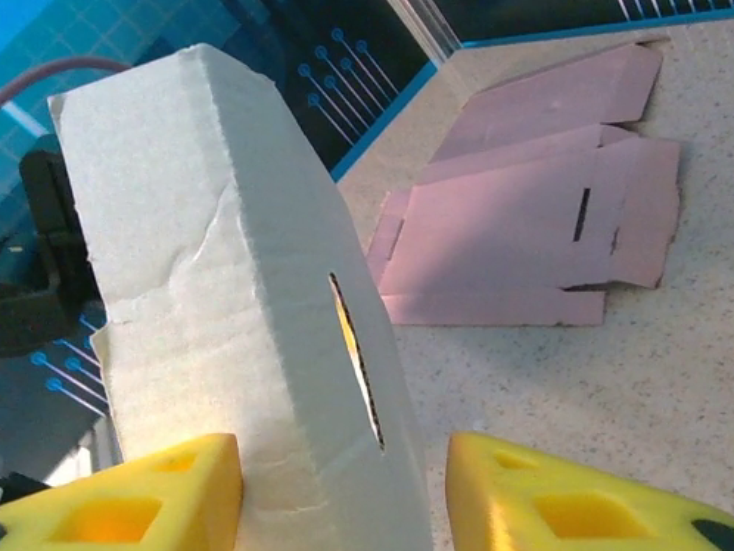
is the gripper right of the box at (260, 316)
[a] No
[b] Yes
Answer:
[b] Yes
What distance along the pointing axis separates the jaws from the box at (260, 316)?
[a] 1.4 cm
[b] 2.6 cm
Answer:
[a] 1.4 cm
